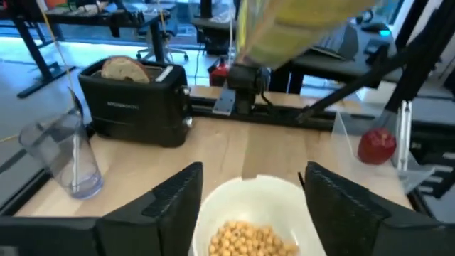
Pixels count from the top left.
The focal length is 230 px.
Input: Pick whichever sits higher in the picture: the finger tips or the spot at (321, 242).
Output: The finger tips
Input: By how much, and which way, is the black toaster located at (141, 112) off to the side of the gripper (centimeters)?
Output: Left: 20.0 cm
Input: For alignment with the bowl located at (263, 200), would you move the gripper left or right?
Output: Right
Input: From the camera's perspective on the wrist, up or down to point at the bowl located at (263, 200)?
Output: Down
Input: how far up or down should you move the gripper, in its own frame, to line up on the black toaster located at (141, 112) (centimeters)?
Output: Down: 7.6 cm
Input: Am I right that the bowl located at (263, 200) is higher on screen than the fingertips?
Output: No
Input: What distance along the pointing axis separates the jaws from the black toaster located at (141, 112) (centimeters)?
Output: About 37.5 cm
